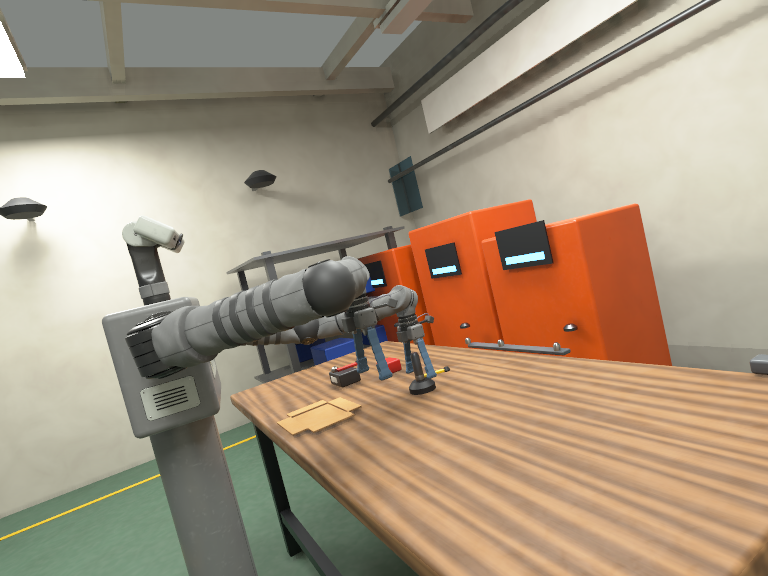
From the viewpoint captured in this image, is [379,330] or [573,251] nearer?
[573,251]

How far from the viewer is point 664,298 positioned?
10.537 ft

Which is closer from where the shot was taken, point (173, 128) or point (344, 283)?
point (344, 283)

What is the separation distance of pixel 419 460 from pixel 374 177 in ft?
15.546

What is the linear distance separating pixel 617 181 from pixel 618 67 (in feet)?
2.550

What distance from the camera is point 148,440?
4097 mm

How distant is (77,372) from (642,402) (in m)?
4.352

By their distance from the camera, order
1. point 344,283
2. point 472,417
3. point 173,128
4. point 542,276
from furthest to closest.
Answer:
1. point 173,128
2. point 542,276
3. point 472,417
4. point 344,283

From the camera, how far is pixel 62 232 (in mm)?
3884

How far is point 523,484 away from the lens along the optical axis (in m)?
0.811

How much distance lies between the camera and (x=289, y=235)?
4.857 metres

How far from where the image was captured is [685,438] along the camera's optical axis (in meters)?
0.831

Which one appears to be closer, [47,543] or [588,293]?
[588,293]

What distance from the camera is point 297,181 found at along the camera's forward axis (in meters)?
4.939

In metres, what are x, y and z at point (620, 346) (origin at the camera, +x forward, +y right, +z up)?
(2.269, 1.203, -0.298)

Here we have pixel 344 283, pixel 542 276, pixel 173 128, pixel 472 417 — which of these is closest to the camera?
pixel 344 283

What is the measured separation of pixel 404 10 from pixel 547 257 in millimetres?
2331

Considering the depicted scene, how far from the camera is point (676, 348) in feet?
10.562

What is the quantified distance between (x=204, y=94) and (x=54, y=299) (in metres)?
2.257

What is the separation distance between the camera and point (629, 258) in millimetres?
2351

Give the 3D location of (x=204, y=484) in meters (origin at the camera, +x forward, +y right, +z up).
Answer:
(1.056, -0.425, -0.465)

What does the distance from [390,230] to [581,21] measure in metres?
2.011

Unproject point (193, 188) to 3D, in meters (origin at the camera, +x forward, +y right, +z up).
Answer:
(4.418, -1.887, 0.986)
